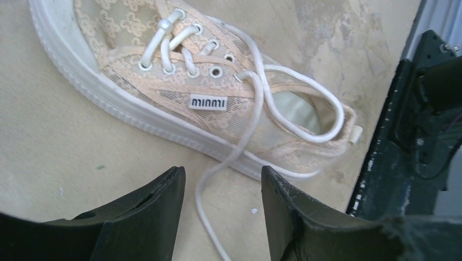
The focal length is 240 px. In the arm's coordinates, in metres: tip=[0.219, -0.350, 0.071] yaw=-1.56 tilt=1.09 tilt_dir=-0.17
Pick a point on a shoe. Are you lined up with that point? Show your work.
Shoe: pixel (172, 70)
Where the gripper would land, going straight down: (202, 175)
Error right in the picture ≈ -0.034 m
Error up in the picture ≈ 0.065 m
Picture right, in the arm's axes = (cos(yaw), sin(yaw)) = (cos(-1.56), sin(-1.56)) = (0.011, -1.000)
Picture up, in the arm's axes = (-sin(yaw), cos(yaw)) = (1.000, 0.011)
Move = error right × picture right + error up × picture up = -0.034 × (0.011, -1.000) + 0.065 × (1.000, 0.011) = (0.065, 0.035) m
New position = tip + move = (0.219, -0.350) + (0.065, 0.035) = (0.284, -0.315) m
Distance to move = √(0.065² + 0.035²) = 0.074 m
Lined up (within 0.02 m)? 0.074 ≥ 0.02, so no
